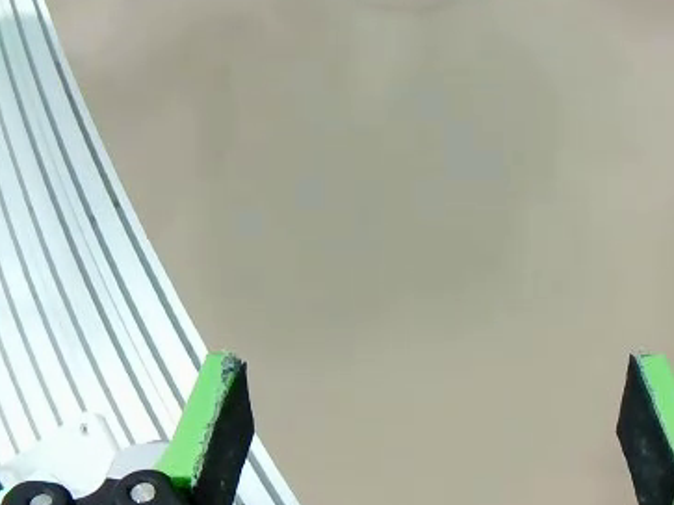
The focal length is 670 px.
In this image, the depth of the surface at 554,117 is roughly 43.8 cm.
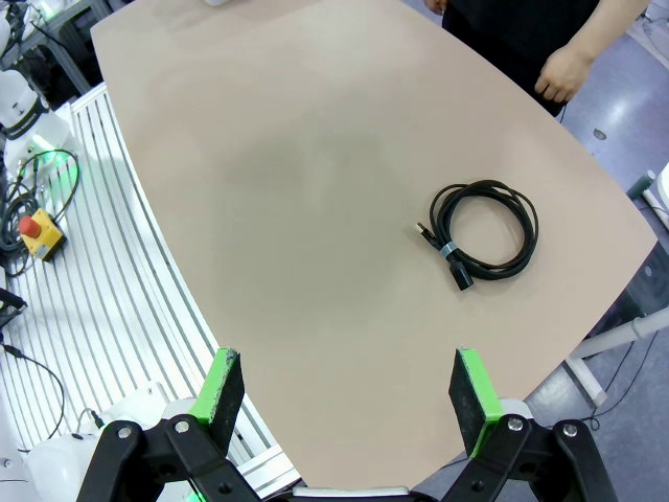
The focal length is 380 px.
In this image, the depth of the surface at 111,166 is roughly 70.9 cm.
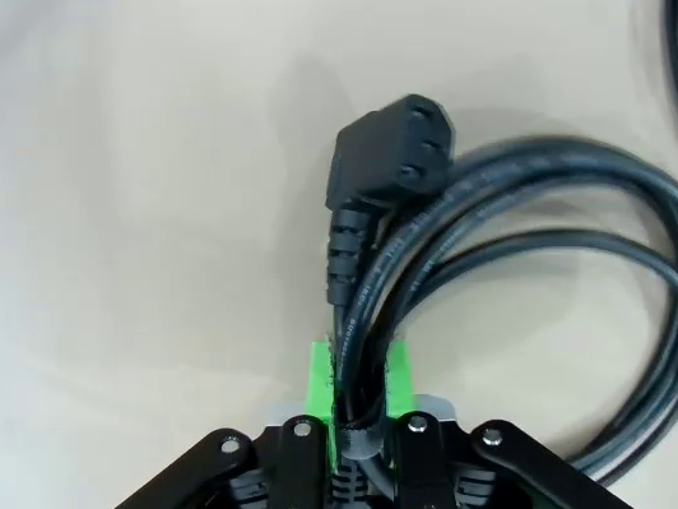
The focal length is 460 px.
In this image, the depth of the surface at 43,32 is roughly 12.9 cm.
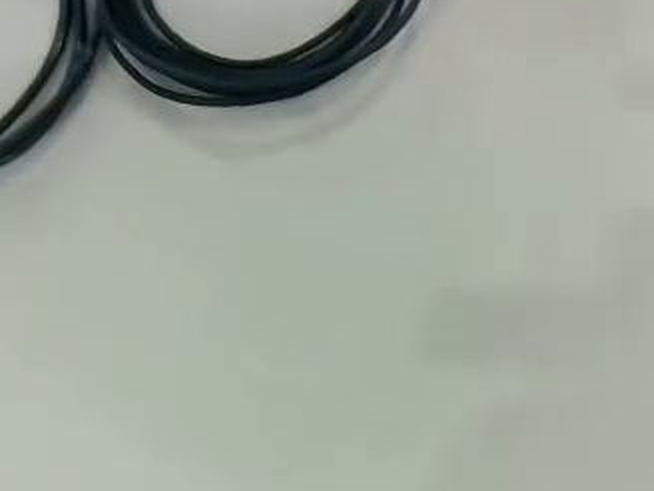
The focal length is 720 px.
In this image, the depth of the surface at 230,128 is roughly 32.4 cm.
